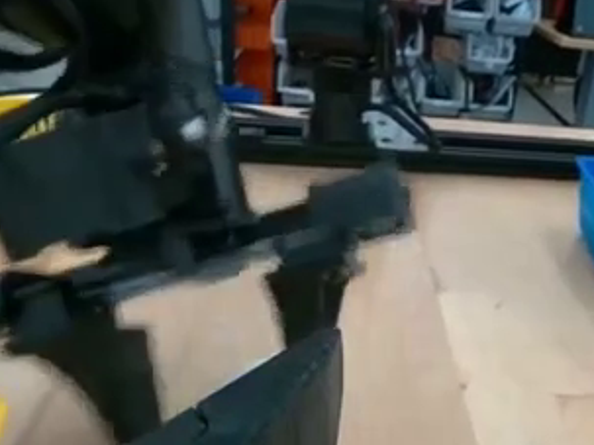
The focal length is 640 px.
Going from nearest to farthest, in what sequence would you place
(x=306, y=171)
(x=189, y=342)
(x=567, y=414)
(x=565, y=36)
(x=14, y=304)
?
(x=14, y=304), (x=567, y=414), (x=189, y=342), (x=306, y=171), (x=565, y=36)

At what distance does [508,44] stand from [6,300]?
2.036 m

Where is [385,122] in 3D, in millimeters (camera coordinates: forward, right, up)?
(592, 84, 94)

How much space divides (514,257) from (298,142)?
9.32 inches

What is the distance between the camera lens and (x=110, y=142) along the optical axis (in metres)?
0.189

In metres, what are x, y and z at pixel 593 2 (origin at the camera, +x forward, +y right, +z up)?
(1.871, 0.930, 0.701)

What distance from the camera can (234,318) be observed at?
0.366m

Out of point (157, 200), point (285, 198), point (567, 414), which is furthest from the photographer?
point (285, 198)

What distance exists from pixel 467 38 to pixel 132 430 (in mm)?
2006

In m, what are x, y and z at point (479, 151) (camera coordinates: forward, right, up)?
(0.578, 0.172, 0.067)

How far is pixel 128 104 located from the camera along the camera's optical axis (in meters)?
0.203

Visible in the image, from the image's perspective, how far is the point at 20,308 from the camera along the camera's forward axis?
25.1 centimetres

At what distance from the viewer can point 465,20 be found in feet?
6.547

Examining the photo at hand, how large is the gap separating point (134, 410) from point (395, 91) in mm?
393

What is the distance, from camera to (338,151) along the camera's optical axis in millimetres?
577

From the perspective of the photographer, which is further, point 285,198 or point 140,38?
point 285,198

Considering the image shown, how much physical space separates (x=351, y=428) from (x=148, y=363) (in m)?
0.092

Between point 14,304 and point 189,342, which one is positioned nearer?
point 14,304

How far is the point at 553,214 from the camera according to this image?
0.499 metres

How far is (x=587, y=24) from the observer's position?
6.234 feet

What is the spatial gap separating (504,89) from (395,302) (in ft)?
6.212

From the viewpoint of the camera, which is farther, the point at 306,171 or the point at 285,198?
the point at 306,171

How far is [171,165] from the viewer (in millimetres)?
197
